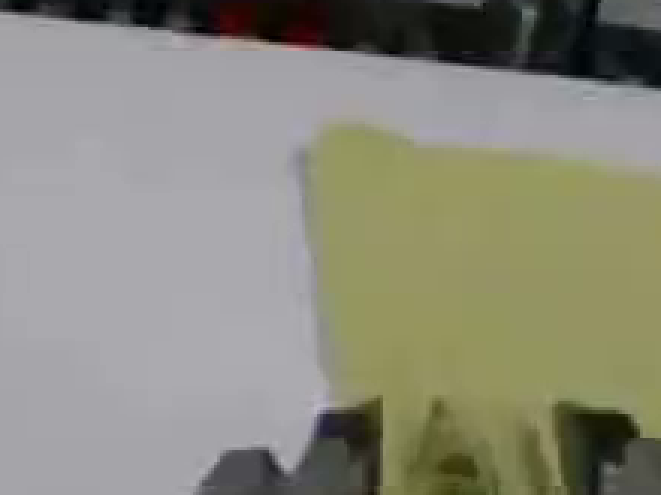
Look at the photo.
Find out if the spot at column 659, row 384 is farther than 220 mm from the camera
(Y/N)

Y

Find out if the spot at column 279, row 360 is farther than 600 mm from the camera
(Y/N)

N

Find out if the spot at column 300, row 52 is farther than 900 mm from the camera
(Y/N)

N

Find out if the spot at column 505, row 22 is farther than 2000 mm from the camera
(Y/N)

N

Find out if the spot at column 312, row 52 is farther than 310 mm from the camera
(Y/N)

Y

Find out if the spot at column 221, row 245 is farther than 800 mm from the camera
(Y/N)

N

